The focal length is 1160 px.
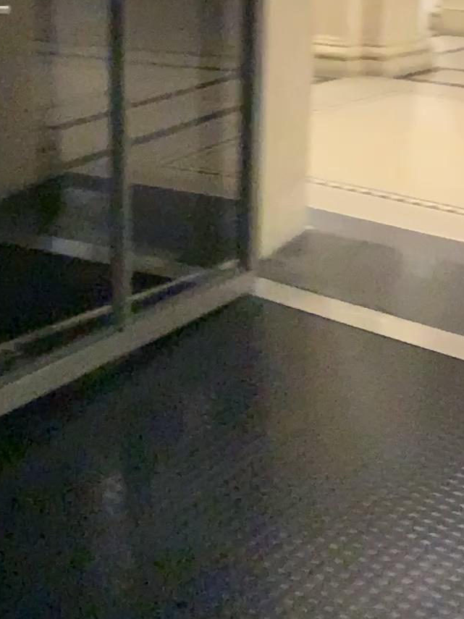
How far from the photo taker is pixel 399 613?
92.7 inches

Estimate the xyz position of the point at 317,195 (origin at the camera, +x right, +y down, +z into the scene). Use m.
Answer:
(0.36, -0.48, 4.91)

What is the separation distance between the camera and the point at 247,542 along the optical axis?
8.42 feet

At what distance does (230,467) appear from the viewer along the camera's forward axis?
285 cm

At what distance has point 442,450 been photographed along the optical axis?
115 inches

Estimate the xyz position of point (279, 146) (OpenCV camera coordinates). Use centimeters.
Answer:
(18, -60, 426)

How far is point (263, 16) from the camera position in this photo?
398 centimetres

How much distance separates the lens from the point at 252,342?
11.5 ft

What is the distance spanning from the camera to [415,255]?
422cm

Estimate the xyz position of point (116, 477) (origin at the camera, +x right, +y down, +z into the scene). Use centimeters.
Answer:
(-28, 40, 280)

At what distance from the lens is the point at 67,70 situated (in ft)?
10.0

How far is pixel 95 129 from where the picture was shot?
3.12 meters
